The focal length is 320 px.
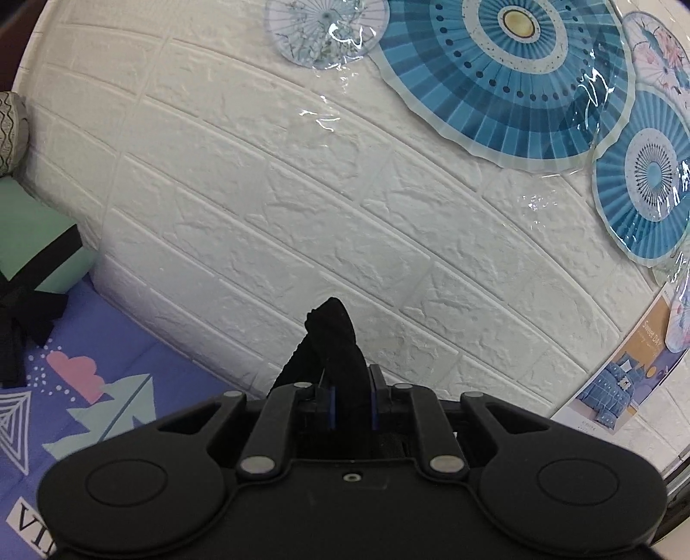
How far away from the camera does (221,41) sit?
238 millimetres

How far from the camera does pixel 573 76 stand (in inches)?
8.26

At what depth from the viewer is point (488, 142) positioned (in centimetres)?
26.1

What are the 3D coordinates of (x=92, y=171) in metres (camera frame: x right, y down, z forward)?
(-0.361, -0.170, 0.310)

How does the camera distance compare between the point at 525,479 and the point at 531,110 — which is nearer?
the point at 525,479

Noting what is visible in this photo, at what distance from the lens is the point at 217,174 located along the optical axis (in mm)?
305

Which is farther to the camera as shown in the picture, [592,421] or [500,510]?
[592,421]

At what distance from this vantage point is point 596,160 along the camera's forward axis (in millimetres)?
248

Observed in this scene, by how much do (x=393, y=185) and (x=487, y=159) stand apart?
0.095 meters

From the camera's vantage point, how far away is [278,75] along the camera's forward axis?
10.04 inches

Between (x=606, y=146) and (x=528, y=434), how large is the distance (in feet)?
1.141

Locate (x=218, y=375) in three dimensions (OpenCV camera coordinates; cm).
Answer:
(-19.4, 11.7, 42.4)

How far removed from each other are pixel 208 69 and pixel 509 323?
0.441 m

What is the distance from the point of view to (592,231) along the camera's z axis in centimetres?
28.2

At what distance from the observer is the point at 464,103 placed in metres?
0.247

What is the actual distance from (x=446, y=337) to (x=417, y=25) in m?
0.338

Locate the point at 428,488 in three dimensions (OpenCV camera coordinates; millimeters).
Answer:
(14, 38, 53)

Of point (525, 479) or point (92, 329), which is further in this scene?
point (92, 329)

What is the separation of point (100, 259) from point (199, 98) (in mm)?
281

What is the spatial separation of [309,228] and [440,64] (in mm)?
212

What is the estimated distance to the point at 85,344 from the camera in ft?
0.926

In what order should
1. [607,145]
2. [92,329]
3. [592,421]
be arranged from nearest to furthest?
1. [607,145]
2. [92,329]
3. [592,421]

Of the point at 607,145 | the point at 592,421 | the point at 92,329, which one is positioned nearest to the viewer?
the point at 607,145
